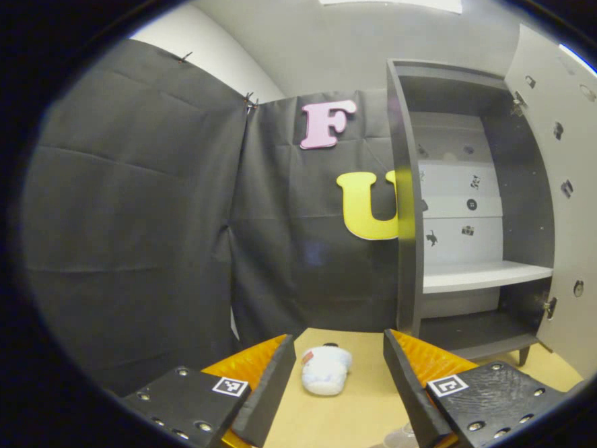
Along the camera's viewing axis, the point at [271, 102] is 1.162 metres out.
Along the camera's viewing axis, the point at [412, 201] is 0.345 metres out.
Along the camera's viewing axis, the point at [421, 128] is 0.633 metres out.
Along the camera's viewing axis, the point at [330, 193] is 0.908 metres out.
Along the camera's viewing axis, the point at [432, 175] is 0.602 metres out.
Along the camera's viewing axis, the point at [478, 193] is 0.528 metres out.
